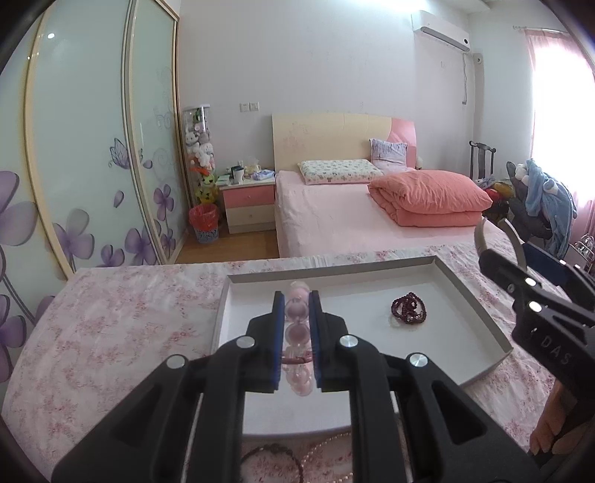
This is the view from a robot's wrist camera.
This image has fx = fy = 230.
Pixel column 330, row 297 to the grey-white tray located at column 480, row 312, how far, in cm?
approximately 21.4 cm

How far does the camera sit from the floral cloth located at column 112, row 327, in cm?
approximately 23.6 cm

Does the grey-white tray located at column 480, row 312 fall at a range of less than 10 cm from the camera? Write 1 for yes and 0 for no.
0

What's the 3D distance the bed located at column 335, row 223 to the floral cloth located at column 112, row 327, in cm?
approximately 108.4 cm

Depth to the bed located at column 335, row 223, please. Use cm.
approximately 118.5 cm

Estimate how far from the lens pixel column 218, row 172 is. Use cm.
approximately 204.6 cm

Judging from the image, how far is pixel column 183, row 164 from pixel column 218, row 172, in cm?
approximately 36.7 cm

